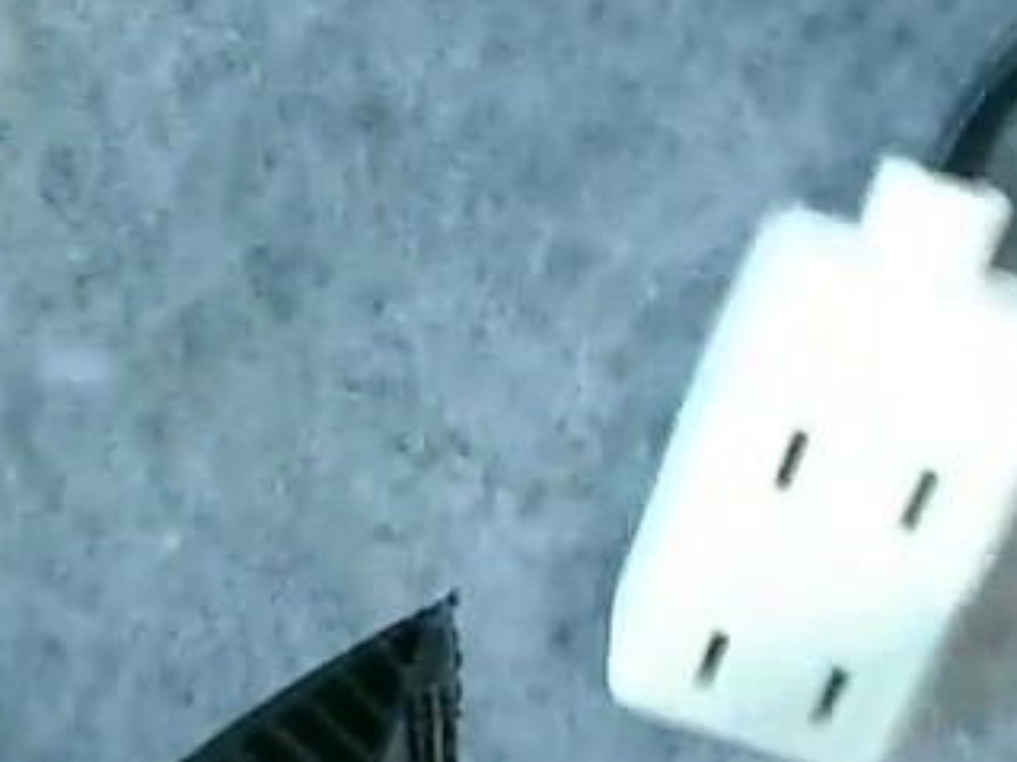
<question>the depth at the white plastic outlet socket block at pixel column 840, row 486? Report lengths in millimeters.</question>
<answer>127 millimeters.</answer>
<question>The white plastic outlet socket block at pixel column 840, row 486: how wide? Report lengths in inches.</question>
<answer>1.2 inches.</answer>
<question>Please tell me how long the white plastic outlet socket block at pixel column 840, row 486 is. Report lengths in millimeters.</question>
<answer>55 millimeters.</answer>
